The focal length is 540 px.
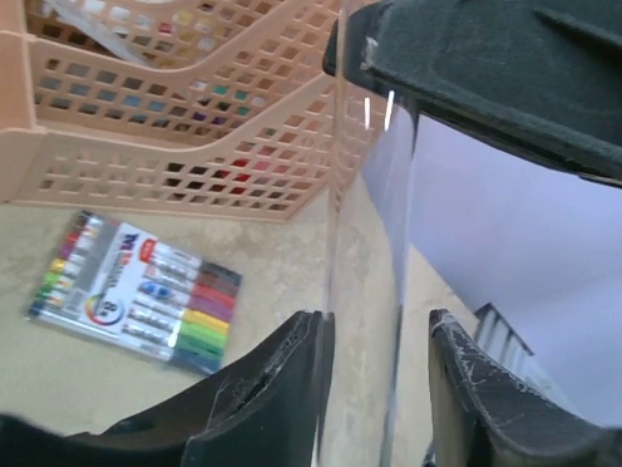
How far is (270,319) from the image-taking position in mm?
516

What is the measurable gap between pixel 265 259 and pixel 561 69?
0.459m

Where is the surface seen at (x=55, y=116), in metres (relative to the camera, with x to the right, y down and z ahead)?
(-0.206, -0.096, 0.480)

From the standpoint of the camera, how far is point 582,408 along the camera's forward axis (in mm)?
727

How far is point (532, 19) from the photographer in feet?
0.334

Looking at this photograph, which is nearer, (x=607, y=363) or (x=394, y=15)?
(x=394, y=15)

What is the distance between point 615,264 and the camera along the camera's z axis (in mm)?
608

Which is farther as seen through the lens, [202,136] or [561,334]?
[561,334]

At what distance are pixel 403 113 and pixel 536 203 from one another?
58.0 cm

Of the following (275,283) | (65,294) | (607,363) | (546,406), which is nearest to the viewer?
(546,406)

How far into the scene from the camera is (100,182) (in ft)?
1.447

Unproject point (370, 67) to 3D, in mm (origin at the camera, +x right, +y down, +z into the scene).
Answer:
(11, -30, 98)

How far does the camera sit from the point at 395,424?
0.539m

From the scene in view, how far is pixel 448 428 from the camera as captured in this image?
0.092 metres

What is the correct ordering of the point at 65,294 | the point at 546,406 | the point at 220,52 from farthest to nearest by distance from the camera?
the point at 220,52, the point at 65,294, the point at 546,406

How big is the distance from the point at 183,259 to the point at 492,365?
1.336 feet

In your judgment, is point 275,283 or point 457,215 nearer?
point 275,283

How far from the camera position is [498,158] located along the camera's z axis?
62.8 centimetres

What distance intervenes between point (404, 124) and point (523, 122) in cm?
2.4

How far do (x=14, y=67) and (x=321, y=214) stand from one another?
32.5cm

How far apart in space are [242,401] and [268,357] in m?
0.021

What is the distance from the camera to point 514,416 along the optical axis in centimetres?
7.3

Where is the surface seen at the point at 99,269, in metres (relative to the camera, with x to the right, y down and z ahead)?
(-0.154, 0.026, 0.431)
